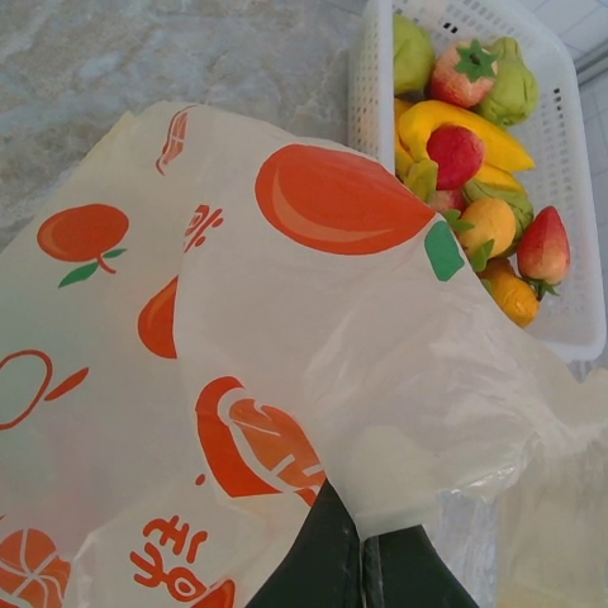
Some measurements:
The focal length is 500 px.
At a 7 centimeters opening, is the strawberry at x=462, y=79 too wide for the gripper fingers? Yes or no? No
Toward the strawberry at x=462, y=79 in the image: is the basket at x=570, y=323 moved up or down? up
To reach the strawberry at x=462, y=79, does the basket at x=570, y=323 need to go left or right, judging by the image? left
